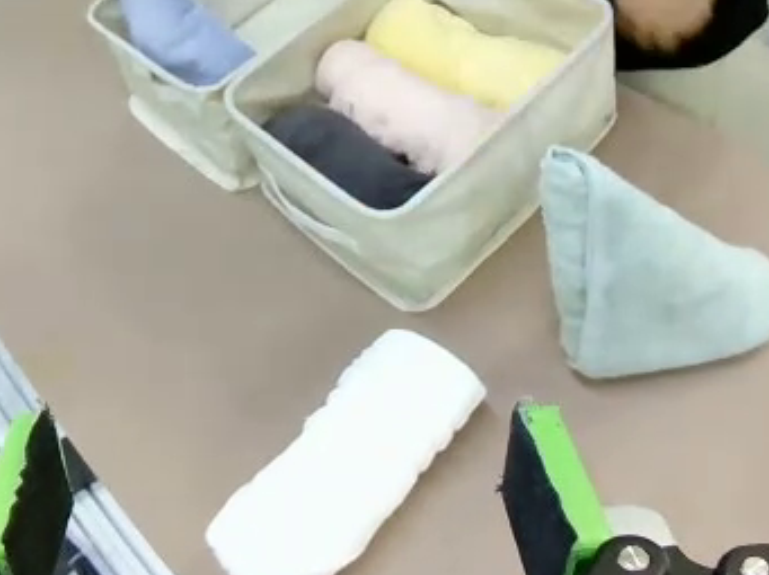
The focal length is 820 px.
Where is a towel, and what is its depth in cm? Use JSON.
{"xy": [316, 506], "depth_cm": 51.8}
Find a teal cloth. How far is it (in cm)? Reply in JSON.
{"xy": [657, 296], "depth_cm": 51.7}
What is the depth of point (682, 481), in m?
0.521
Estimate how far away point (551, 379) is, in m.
0.599
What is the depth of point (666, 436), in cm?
54.6
